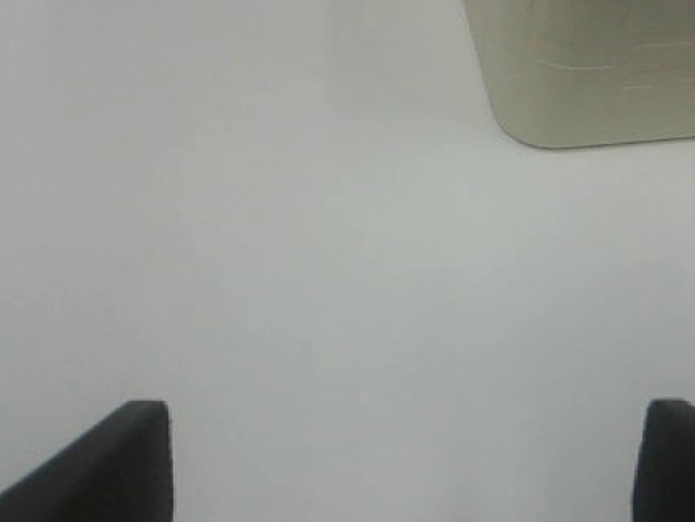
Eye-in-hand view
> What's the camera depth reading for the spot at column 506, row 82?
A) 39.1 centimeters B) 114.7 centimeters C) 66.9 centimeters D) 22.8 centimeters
A
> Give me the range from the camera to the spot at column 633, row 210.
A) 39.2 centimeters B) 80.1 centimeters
A
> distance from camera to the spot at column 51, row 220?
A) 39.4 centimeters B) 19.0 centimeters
A
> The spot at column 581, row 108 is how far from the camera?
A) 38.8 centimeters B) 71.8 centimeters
A
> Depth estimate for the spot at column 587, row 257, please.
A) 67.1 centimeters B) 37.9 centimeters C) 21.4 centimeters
B
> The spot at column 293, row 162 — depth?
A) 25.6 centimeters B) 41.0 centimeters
B
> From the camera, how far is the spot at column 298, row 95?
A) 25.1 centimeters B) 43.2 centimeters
B
